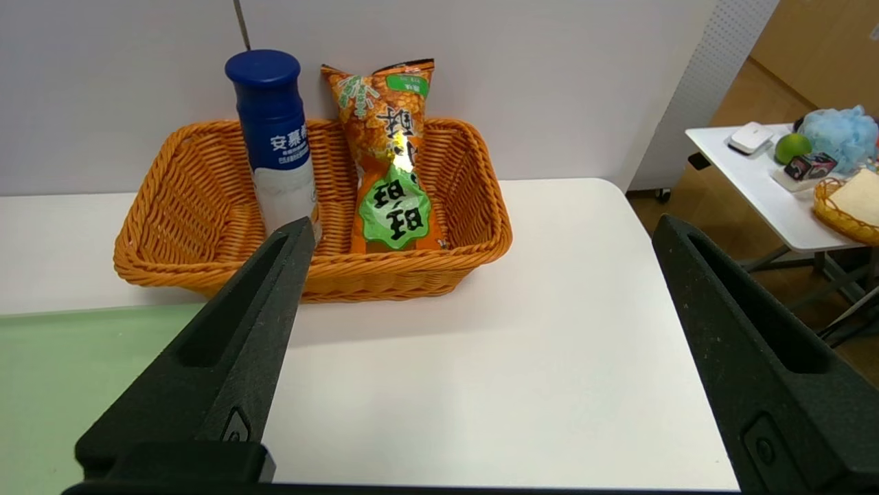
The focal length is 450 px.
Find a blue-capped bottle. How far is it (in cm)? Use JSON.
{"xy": [261, 69], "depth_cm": 29.8}
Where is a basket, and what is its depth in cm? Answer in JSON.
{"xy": [193, 232], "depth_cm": 40.0}
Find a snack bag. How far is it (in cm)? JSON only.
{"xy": [380, 98], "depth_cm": 38.0}
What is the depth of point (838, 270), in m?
1.426
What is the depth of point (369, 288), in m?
0.381
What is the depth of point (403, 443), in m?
0.322
